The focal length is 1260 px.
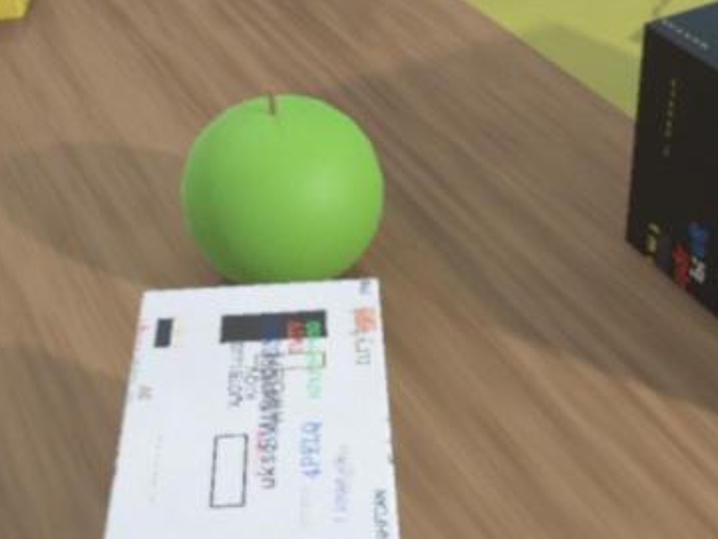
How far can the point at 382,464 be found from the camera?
0.293 meters

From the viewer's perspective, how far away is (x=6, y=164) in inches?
21.63

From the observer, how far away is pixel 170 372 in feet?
1.051

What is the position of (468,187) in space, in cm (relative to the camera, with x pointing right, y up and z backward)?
(4.4, 3.3, -51.7)

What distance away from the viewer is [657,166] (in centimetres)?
44.8

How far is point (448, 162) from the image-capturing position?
1.748ft

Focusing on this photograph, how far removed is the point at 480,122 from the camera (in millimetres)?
556

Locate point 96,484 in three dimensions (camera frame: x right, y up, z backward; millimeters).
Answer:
(-83, -68, -397)

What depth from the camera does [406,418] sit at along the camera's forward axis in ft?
1.361

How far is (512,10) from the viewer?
2.104 ft

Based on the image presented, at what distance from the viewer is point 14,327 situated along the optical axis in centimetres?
46.0
